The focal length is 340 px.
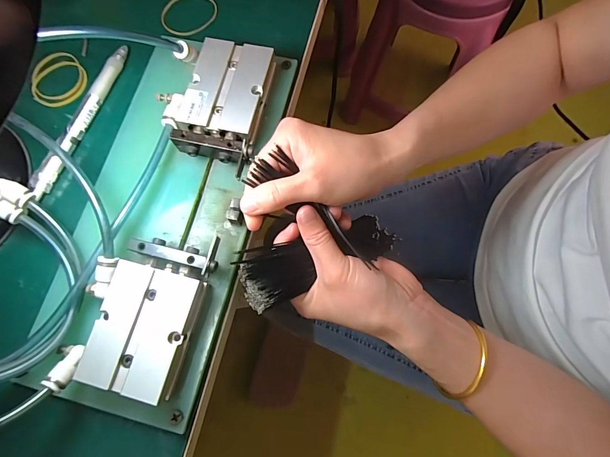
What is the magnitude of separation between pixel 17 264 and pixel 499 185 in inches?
19.59

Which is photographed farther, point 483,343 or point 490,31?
point 490,31

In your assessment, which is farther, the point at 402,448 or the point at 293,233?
the point at 402,448

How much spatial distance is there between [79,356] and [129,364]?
0.034m

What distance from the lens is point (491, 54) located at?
0.926 feet

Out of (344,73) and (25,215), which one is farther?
(344,73)

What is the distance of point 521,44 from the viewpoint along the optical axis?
0.910 ft

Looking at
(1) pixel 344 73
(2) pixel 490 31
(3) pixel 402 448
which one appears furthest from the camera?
(1) pixel 344 73

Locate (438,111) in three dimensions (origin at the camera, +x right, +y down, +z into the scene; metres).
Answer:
(0.099, -0.087, 0.252)

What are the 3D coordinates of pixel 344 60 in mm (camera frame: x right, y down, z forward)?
(132, -563, 1132)

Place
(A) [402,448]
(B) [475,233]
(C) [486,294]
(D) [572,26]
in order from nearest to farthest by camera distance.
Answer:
(D) [572,26]
(C) [486,294]
(B) [475,233]
(A) [402,448]

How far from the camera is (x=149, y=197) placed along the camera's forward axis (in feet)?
0.818

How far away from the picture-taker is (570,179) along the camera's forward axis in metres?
0.311

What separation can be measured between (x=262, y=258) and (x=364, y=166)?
9.1cm

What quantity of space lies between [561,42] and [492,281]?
23.4 cm

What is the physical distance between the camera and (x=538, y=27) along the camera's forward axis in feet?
0.912

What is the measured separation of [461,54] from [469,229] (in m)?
0.515

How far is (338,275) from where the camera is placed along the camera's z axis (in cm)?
22.4

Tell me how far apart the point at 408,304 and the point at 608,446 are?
15.7 centimetres

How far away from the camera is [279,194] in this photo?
0.213 m

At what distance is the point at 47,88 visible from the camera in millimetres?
283

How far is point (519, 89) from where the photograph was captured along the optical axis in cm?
27.7

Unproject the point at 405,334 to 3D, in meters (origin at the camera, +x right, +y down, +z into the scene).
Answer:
(0.066, 0.070, 0.224)
